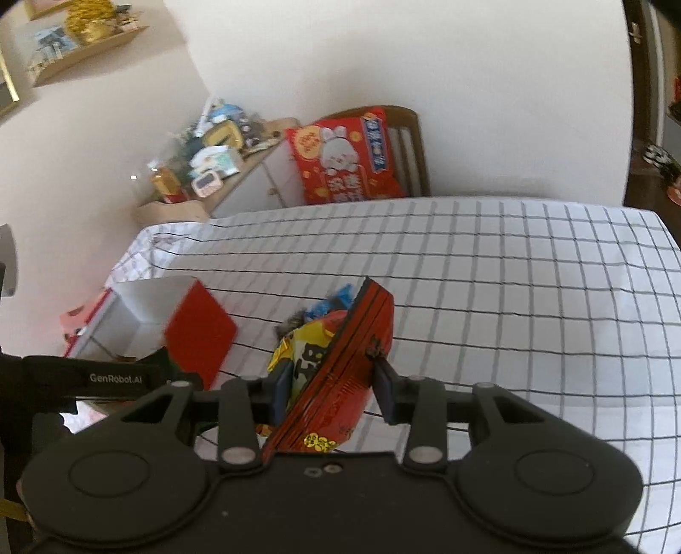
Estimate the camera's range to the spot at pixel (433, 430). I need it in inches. 2.6 inches
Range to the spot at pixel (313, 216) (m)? 0.599 metres
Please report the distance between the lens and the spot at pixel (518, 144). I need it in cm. 87.8 centimetres
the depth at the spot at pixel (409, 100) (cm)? 91.8 centimetres
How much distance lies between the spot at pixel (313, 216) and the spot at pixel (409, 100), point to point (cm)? 66.3 centimetres
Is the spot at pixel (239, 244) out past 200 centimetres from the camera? No
